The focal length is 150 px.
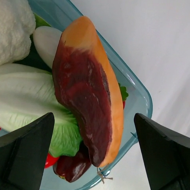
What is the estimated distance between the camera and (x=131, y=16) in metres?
0.286

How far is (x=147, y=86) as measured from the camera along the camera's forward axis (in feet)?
1.205

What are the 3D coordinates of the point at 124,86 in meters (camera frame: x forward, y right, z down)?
(0.271, 0.051, -0.015)

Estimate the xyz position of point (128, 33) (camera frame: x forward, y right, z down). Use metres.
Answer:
(0.297, 0.065, -0.118)

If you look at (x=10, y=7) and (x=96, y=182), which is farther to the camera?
(x=96, y=182)

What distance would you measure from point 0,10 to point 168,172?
191mm

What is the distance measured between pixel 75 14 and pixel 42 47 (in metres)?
0.065

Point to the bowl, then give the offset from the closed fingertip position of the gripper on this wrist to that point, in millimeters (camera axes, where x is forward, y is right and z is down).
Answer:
(141, 97), offset (118, 80, -17)

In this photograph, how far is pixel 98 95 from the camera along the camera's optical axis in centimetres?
20.8

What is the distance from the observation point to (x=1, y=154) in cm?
6.5

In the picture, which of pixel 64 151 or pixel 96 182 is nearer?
pixel 64 151

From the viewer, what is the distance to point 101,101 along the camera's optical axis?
0.217 m

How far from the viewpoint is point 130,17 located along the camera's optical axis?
28.6 cm

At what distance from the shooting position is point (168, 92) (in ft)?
1.325

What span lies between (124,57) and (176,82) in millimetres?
183

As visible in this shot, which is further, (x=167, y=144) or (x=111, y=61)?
(x=111, y=61)

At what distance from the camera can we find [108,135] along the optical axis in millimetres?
260

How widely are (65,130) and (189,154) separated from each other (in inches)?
6.50

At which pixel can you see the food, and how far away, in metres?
(88, 91), 0.192 metres
